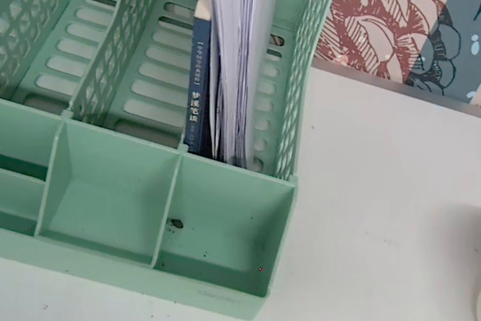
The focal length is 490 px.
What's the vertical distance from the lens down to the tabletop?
around 36.1 cm

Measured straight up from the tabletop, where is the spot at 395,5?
around 6.3 cm

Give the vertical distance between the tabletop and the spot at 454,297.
around 0.0 cm

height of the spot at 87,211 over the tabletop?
around 2.8 cm

